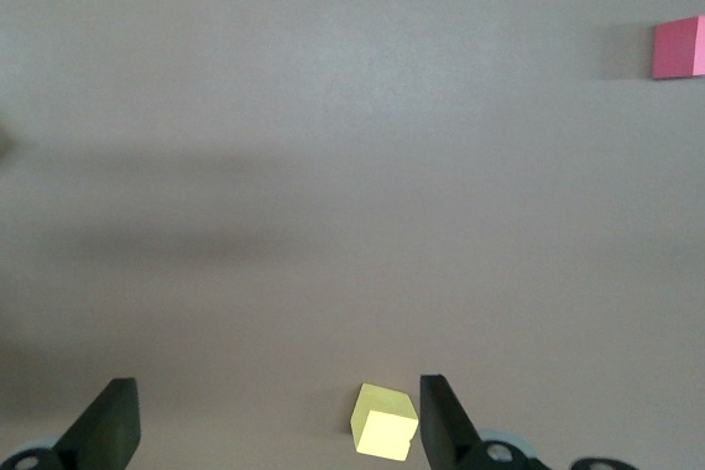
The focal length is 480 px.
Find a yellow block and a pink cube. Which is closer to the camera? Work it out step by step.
Yellow block: pixel (385, 421), depth ≈ 56.7 cm
Pink cube: pixel (678, 56), depth ≈ 51.3 cm
Compare the depths: 51.3 < 56.7
Answer: pink cube
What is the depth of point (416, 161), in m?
0.561
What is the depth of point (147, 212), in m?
0.561
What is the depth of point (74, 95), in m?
0.532
